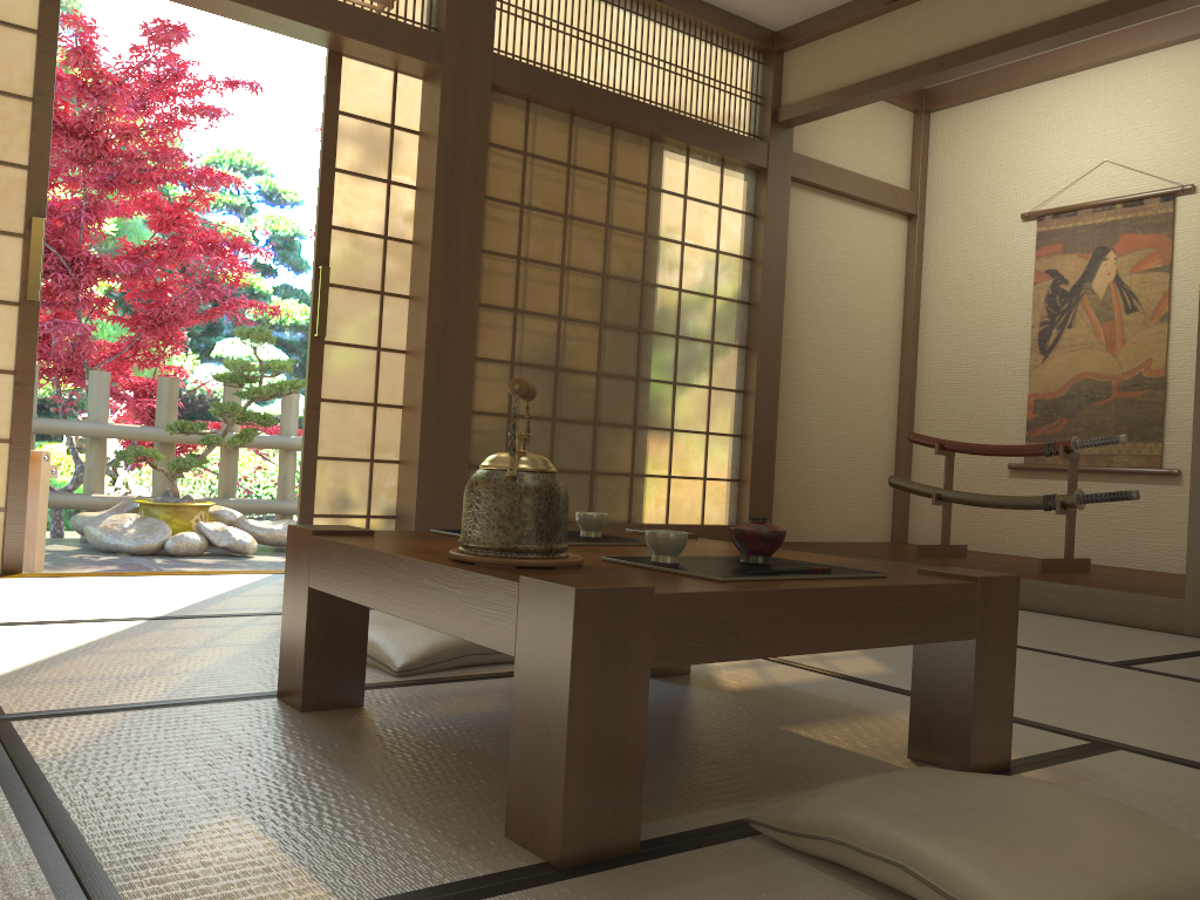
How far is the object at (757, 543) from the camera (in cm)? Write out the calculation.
Edges: (729, 532), (786, 532)
Real size ≈ 10.0 cm
Apparent size = 786 − 729 = 57 px
Focal length ≈ 1040 px
Distance from the camera = focal length × real size / apparent size = 1040 × 10.0 / 57 = 182.5 cm
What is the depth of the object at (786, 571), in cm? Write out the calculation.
Edges: (750, 572), (831, 569)
Real size ≈ 13.4 cm
Apparent size = √((831 − 750)² + (572 − 569)²) = 81 px
Distance from the camera = focal length × real size / apparent size = 1040 × 13.4 / 81 = 172.0 cm
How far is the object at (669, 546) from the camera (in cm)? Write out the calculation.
Edges: (645, 538), (688, 538)
Real size ≈ 7.4 cm
Apparent size = 688 − 645 = 43 px
Distance from the camera = focal length × real size / apparent size = 1040 × 7.4 / 43 = 179.0 cm
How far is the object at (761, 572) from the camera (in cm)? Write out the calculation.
Edges: (603, 557), (885, 575)
Real size ≈ 49.0 cm
Apparent size = √((885 − 603)² + (575 − 557)²) = 283 px
Distance from the camera = focal length × real size / apparent size = 1040 × 49.0 / 283 = 180.1 cm
